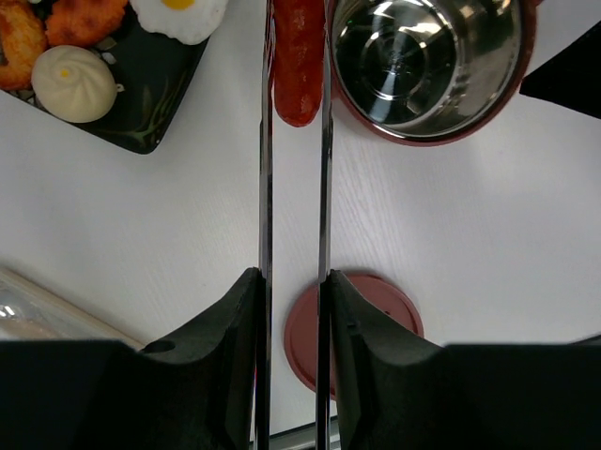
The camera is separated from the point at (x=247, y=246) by 36.7 centimetres.
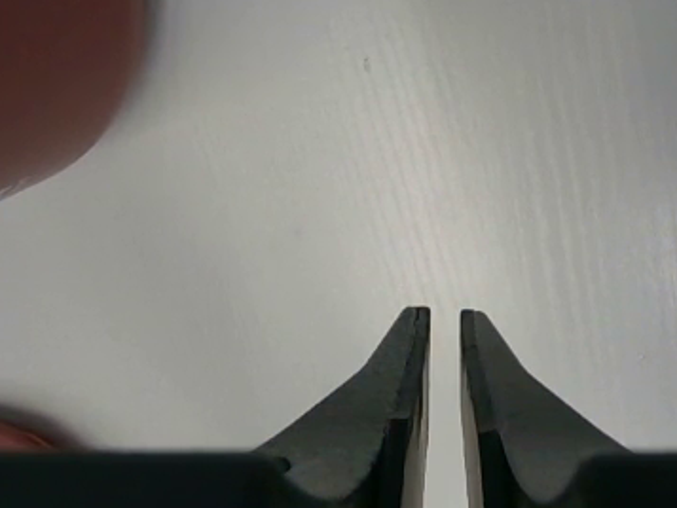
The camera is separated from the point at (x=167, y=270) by 30.1 centimetres.
